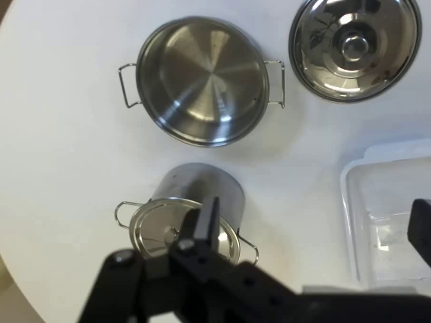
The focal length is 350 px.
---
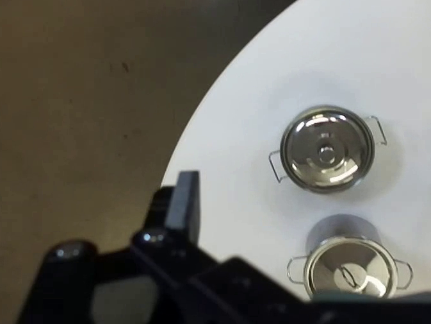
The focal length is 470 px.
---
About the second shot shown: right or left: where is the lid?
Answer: Right
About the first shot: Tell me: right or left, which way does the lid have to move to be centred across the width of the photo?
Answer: Left
